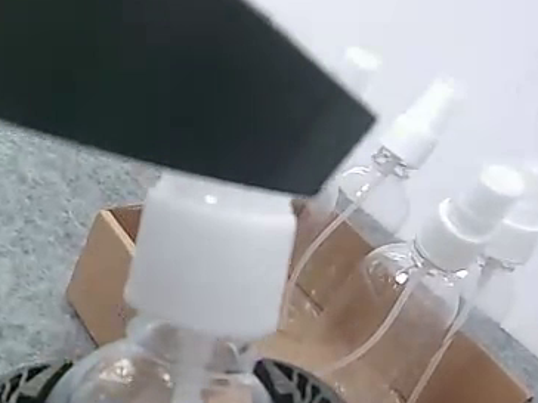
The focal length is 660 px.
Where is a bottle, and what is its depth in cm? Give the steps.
Position in the image: (385, 324)
Edge pixels: (366, 256), (458, 309)
Span in the image = sqrt((458 - 366)^2 + (309 - 256)^2) = 106 px
Physical span: about 4.0 cm
Distance from the camera = focal length * physical span / span in the image = 660 * 4.0 / 106 = 24.9 cm
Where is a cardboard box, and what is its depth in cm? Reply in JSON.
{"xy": [473, 397], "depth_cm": 32.2}
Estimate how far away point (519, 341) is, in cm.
46.5
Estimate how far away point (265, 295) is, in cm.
10.4
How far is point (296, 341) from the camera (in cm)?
35.4
